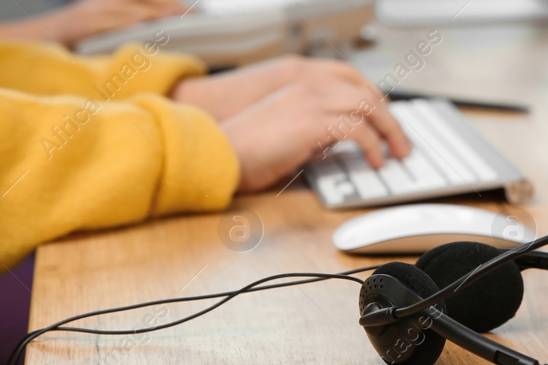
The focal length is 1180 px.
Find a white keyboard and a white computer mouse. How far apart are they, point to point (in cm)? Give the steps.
White keyboard: at (421, 168), depth ≈ 72.6 cm
White computer mouse: at (428, 230), depth ≈ 63.1 cm
Offset across the image ≈ 2.7 cm
Depth offset = 72.6 - 63.1 = 9.5 cm
Straight-line distance = √(offset across the image² + depth offset²) = √(2.7² + 9.5²) = 9.9 cm
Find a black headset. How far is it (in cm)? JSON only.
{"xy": [497, 294], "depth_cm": 56.7}
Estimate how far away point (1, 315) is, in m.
0.921
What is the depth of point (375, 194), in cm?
69.7
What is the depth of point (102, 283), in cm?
61.4
